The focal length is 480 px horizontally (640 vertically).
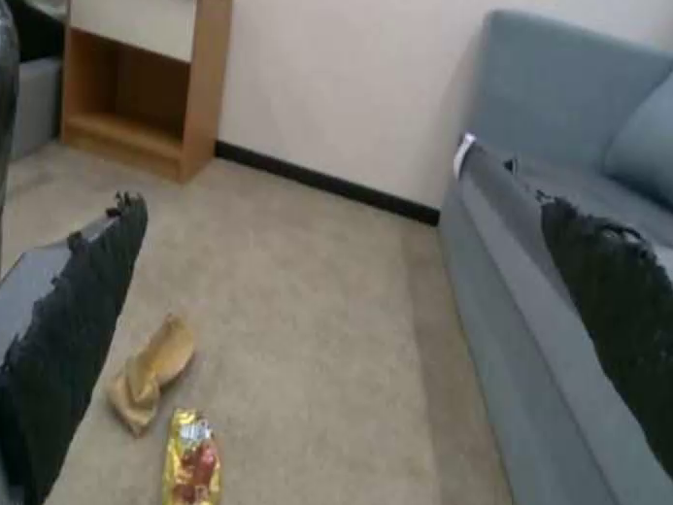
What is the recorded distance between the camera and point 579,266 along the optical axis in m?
0.112

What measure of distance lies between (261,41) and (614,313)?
1.634 m

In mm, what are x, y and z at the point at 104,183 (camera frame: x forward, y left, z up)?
(1251, 639, 143)

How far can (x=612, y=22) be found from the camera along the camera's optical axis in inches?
59.41

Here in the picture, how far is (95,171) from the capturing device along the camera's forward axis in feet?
4.241

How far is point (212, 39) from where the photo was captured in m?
1.432

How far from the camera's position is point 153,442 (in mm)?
641

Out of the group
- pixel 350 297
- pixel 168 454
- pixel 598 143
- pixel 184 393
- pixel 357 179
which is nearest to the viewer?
pixel 168 454

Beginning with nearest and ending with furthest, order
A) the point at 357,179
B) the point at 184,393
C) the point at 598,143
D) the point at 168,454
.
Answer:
the point at 168,454 < the point at 184,393 < the point at 598,143 < the point at 357,179

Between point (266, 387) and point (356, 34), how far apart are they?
108.0 cm

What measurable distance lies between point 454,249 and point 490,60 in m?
0.475

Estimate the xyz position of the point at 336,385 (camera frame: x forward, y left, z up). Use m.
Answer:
(0.854, 0.002, -0.176)

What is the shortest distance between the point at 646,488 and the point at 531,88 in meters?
1.155

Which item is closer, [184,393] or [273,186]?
[184,393]

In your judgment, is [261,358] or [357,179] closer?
[261,358]

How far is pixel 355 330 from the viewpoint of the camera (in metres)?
1.020

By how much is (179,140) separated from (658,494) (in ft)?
4.477

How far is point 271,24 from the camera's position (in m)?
1.589

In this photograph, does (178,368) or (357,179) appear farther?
(357,179)

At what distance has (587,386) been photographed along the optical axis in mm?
563

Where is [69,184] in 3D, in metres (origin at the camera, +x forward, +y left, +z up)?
(1.191, 0.705, 0.135)

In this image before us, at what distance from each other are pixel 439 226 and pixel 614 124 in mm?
544

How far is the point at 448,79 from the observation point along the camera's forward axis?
158.9 cm
